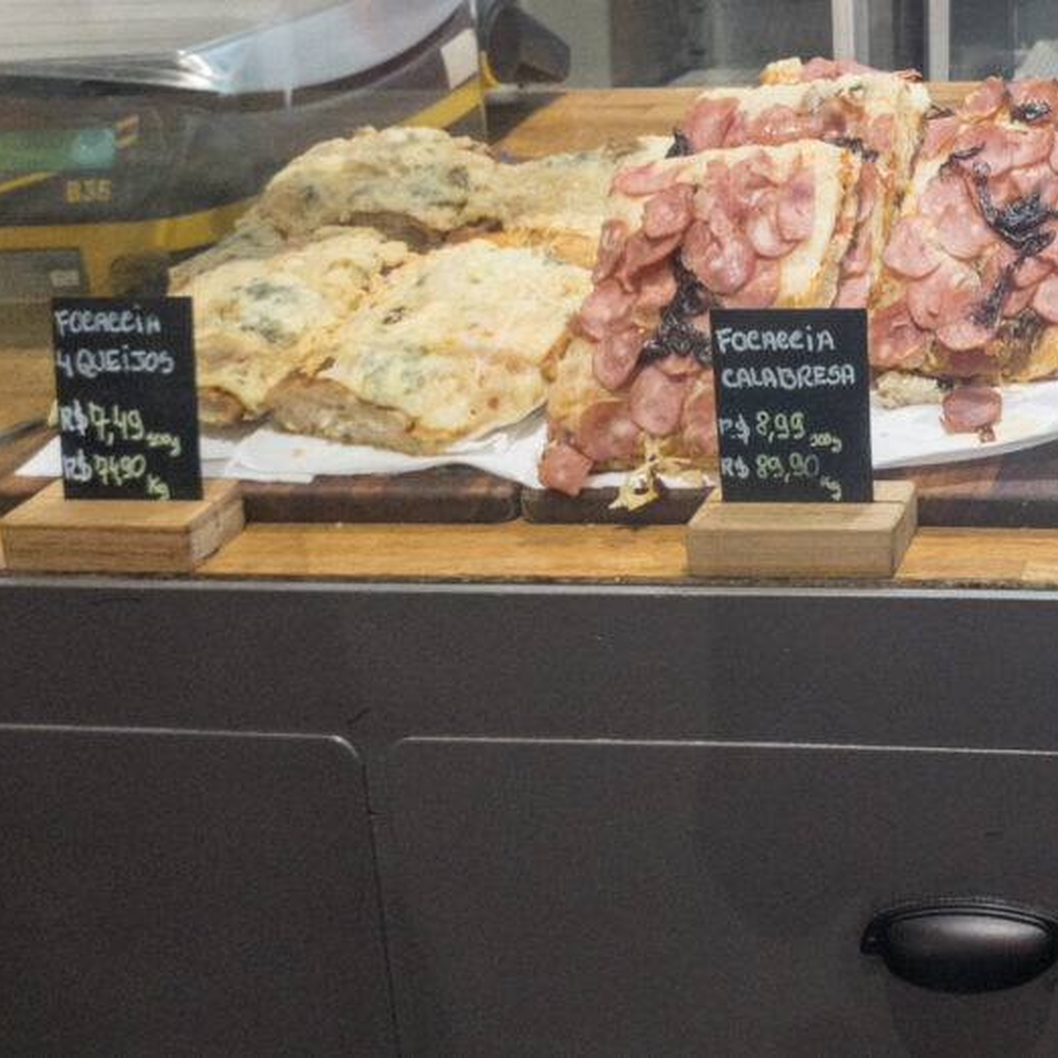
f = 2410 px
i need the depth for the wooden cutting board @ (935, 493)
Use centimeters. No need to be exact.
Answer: Roughly 109 cm
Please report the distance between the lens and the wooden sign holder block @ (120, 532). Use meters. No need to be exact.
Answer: Roughly 1.10 m
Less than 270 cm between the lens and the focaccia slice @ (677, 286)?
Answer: Yes
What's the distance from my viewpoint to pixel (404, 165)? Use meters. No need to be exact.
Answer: Roughly 1.37 m
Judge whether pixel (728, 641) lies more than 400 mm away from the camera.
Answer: Yes
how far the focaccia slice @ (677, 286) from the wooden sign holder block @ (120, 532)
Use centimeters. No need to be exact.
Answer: Roughly 28 cm
